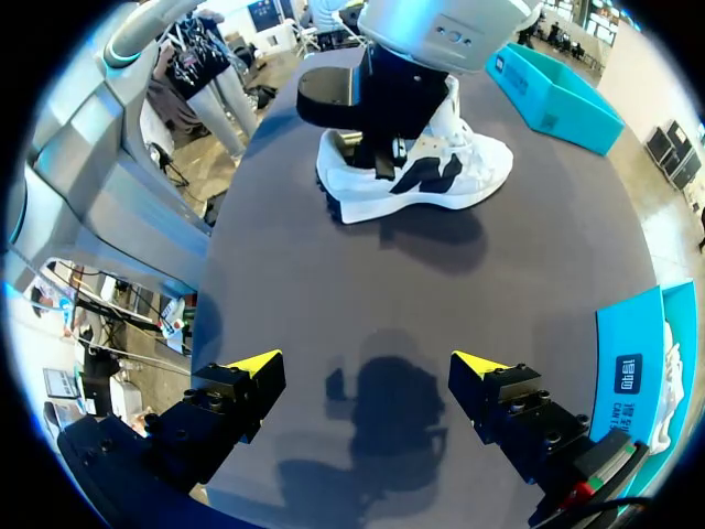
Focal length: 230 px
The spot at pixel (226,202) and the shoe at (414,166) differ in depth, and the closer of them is the shoe at (414,166).
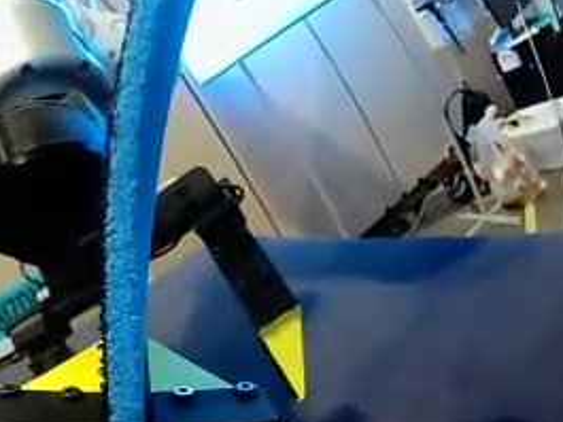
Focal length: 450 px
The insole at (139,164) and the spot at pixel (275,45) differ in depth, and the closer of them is the insole at (139,164).
